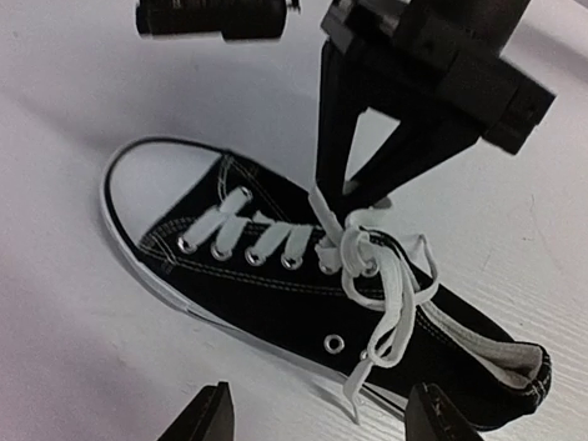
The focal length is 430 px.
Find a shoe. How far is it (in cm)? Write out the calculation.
Location: (245, 251)
Edge pixels: (282, 353), (369, 210)
Apparent size = √((369 − 282)² + (353 − 210)²) = 167 px
Actual size ≈ 7.8 cm
Depth = focal length × actual size / apparent size = 430 × 7.8 / 167 = 20.1 cm
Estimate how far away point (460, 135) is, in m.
0.162
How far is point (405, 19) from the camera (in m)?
0.116
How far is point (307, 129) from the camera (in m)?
0.286
